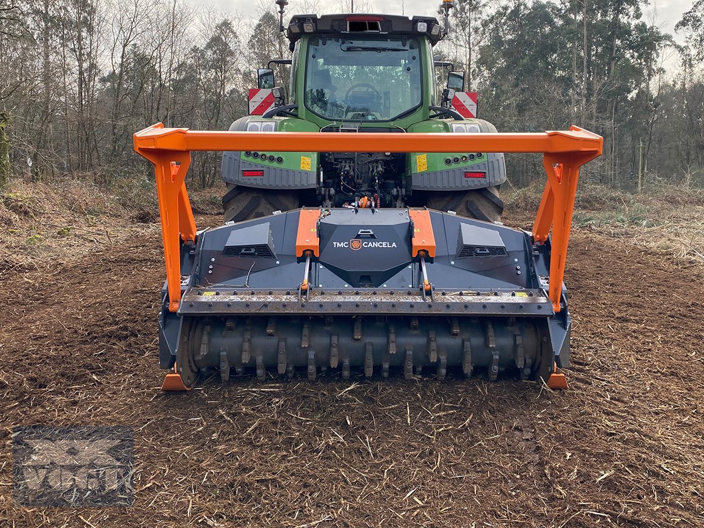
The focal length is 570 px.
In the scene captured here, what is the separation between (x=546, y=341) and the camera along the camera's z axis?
3240mm

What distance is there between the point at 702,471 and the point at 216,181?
20.4m

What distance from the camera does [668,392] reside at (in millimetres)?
3525

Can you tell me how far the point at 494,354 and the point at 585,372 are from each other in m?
0.93

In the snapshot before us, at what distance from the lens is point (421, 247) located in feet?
11.3

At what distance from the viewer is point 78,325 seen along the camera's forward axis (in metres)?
4.75

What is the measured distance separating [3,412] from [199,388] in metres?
1.07

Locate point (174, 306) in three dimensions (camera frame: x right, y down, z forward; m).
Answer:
(-0.99, 0.23, 3.18)

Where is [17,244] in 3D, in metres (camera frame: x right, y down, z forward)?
(-4.58, -0.26, 7.86)

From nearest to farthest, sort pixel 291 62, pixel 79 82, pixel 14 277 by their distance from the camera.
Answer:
pixel 291 62, pixel 14 277, pixel 79 82

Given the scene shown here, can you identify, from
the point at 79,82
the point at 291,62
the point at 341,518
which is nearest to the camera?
the point at 341,518

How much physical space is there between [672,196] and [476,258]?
16265mm

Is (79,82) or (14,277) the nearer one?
(14,277)

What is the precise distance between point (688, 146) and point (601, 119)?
511 cm

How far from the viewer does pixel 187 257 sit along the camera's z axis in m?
3.57

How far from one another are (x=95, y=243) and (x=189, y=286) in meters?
6.26

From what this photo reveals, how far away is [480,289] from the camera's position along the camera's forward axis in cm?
326

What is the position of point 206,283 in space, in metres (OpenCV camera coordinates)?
(-0.88, 0.12, 3.45)

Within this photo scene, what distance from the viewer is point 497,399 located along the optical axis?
10.7ft

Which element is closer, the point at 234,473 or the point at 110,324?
the point at 234,473

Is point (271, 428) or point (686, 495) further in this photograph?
point (271, 428)

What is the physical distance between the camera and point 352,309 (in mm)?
3043

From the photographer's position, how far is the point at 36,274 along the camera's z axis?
6.81 metres
